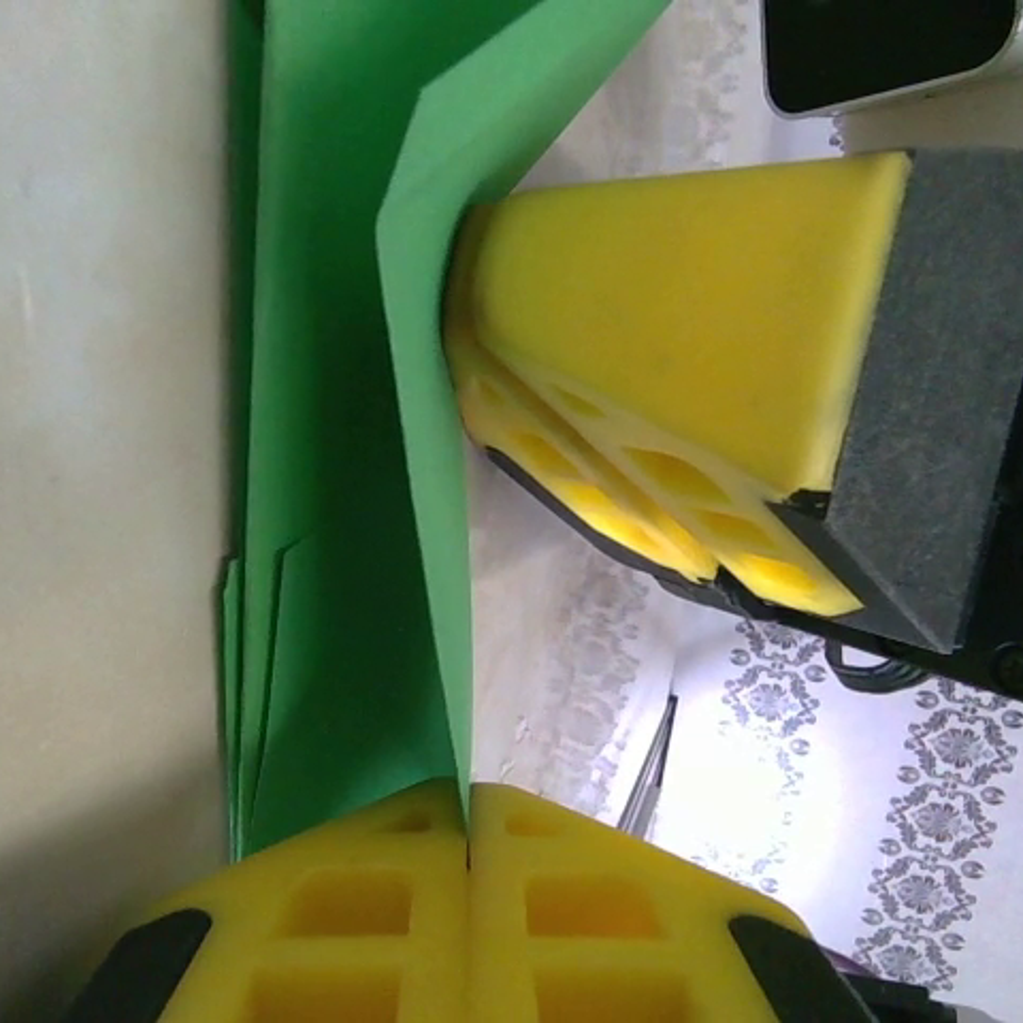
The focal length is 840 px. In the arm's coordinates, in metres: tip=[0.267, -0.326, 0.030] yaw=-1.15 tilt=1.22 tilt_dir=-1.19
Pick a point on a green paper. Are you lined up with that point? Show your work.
Green paper: at (354, 702)
Going straight down, the gripper lands at: (355, 791)
Gap right in the picture ~ 0.002 m
Gap up in the picture ~ 0.011 m
Picture right, in the arm's axes = (cos(yaw), sin(yaw)) = (cos(-1.15), sin(-1.15)) = (0.408, -0.913)
Picture up, in the arm's axes = (-sin(yaw), cos(yaw)) = (0.913, 0.408)
Move = gap right * picture right + gap up * picture up = 0.002 * (0.408, -0.913) + 0.011 * (0.913, 0.408) = (0.011, 0.003) m
New position = tip + move = (0.267, -0.326) + (0.011, 0.003) = (0.278, -0.323) m
Length of the move = sqrt(0.011**2 + 0.003**2) = 0.011 m
Lined up (within 0.02 m)? 0.011 < 0.02, so yes
